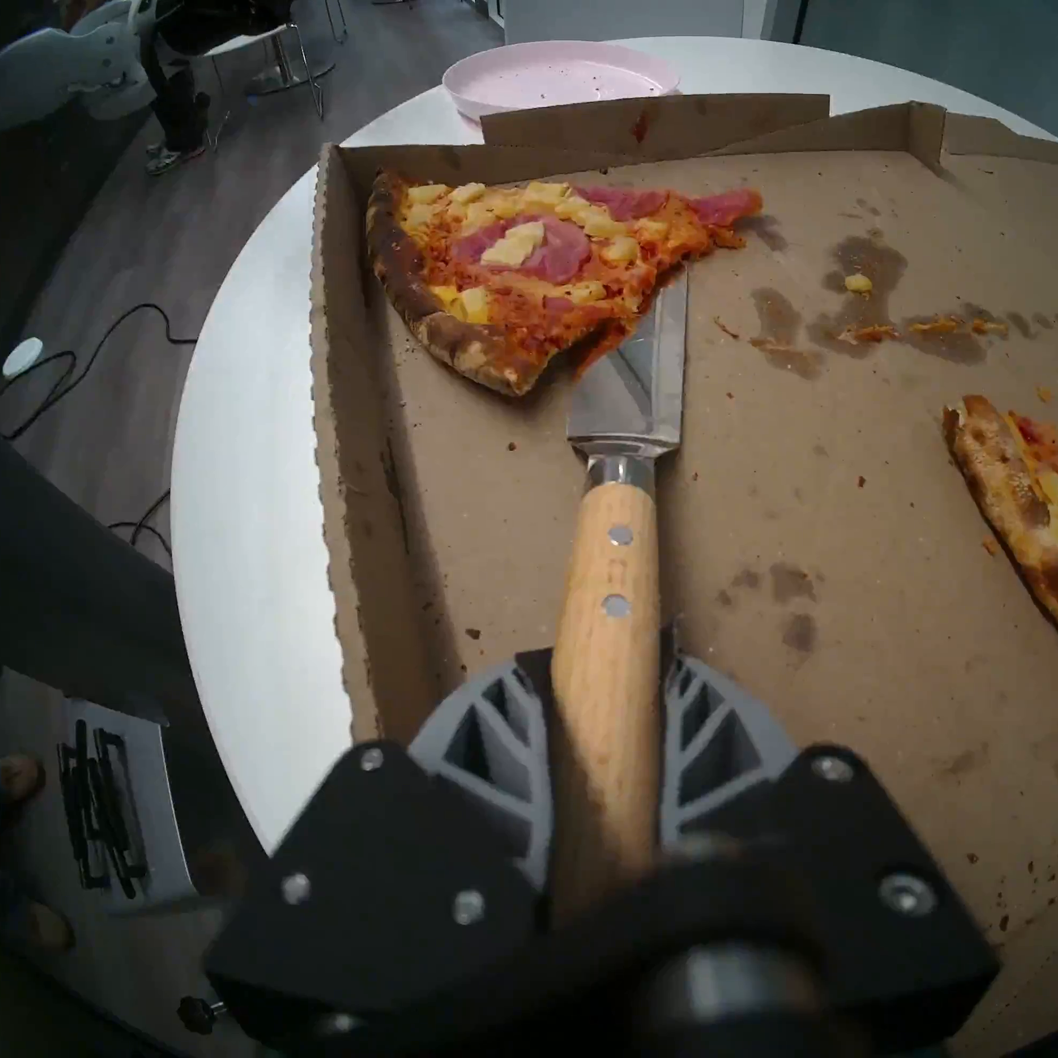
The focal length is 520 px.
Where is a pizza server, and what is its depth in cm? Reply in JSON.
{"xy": [628, 394], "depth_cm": 19.3}
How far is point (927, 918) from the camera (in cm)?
4.5
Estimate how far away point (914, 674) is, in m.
0.153
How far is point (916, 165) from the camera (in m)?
0.340
